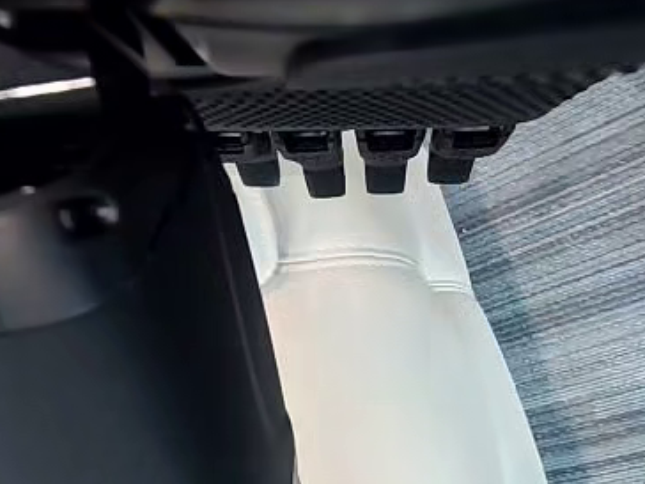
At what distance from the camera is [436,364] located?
0.31 metres

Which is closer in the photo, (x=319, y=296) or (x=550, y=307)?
(x=319, y=296)

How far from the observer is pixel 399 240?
33.8 centimetres

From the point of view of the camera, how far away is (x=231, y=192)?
0.229ft

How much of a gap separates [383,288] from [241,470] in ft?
0.78

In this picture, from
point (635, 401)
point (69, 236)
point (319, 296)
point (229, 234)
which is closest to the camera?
point (69, 236)

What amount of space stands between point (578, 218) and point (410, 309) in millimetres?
341

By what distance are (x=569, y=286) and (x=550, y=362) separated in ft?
0.27

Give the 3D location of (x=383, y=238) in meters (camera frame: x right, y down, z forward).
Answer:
(0.037, -0.002, 0.317)

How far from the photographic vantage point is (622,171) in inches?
21.60

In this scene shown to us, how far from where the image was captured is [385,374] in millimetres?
272

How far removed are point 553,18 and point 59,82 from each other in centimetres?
4.3

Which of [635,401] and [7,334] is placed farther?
[635,401]

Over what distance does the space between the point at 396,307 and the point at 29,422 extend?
260 mm

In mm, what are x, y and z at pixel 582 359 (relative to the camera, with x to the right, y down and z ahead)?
(272, 123, 549)

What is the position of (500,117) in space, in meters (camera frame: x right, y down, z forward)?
(0.024, -0.016, 0.072)

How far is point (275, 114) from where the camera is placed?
6.5 centimetres

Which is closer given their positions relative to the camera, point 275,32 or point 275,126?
point 275,32

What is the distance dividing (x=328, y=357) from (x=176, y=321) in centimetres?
21.6

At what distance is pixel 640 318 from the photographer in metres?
0.53

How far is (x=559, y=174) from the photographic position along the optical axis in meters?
0.58

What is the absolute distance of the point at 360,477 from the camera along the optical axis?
250 millimetres

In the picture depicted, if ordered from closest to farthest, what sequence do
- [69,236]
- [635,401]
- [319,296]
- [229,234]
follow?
[69,236] < [229,234] < [319,296] < [635,401]
